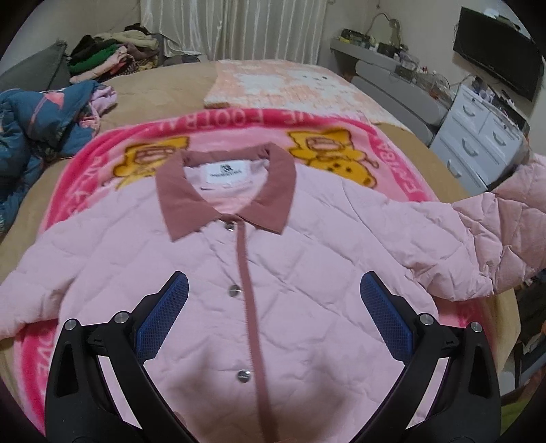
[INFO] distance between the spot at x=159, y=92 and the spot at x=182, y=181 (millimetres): 749
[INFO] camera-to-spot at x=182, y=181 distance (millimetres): 304
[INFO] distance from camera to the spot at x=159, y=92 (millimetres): 718
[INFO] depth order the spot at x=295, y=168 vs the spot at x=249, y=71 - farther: spot at x=249, y=71
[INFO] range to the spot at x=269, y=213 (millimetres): 300
